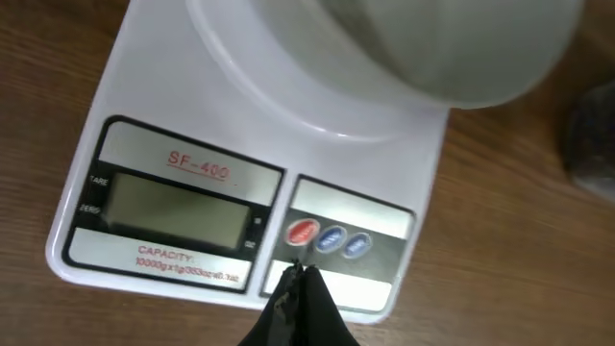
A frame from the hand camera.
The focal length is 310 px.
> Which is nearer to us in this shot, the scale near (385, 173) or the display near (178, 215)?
The display
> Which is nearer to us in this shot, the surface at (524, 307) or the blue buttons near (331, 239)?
The blue buttons near (331, 239)
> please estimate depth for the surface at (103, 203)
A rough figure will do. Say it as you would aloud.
Eleven centimetres
